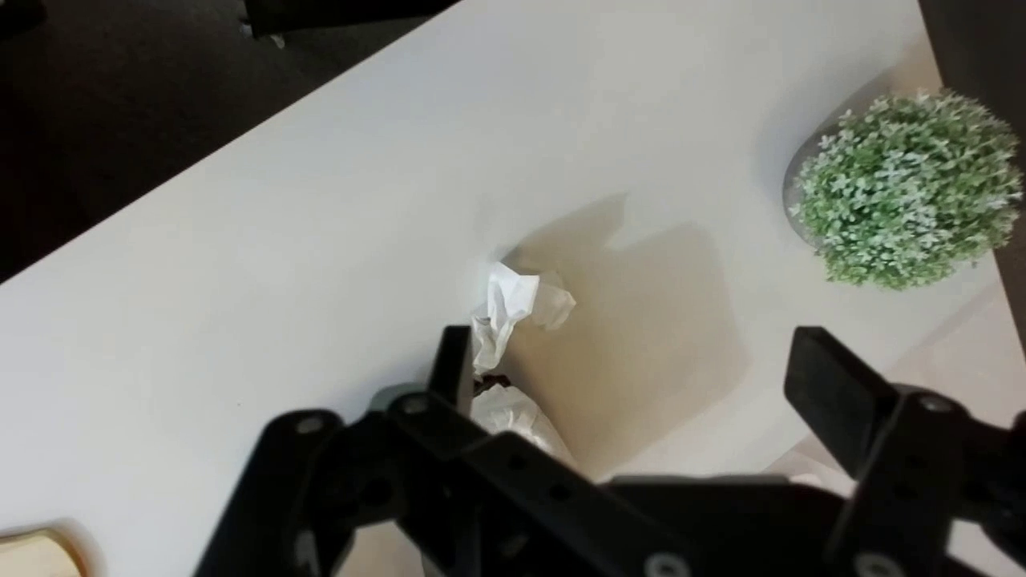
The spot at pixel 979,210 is 0.11 m above the tabletop.
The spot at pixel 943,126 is 0.10 m above the tabletop.
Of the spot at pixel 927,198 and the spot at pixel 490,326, the spot at pixel 927,198 is higher.
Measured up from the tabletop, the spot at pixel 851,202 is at 0.08 m.
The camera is 0.38 m above the tabletop.
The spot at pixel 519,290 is 0.04 m above the tabletop.
